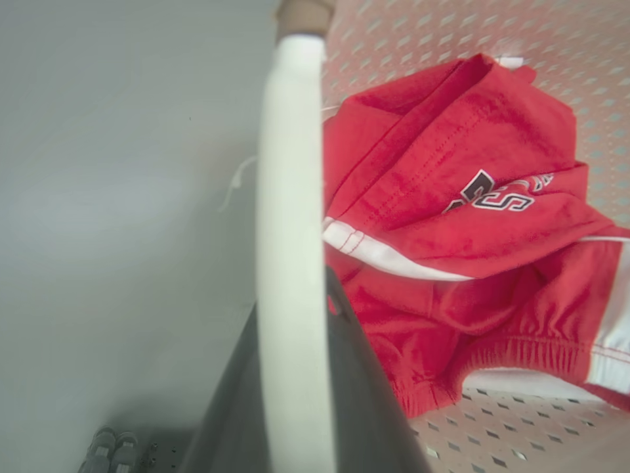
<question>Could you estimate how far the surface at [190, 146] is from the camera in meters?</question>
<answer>Looks like 0.337 m.</answer>
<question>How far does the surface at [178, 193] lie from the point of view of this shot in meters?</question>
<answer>Close to 0.339 m.</answer>
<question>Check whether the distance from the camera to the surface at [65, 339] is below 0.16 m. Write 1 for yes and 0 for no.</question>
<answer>0</answer>
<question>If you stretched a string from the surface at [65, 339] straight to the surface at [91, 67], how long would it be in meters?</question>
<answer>Best guess: 0.274 m.</answer>
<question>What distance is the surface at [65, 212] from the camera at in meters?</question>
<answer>I'd say 0.311 m.</answer>
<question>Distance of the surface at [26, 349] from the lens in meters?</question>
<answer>It's about 0.303 m away.</answer>
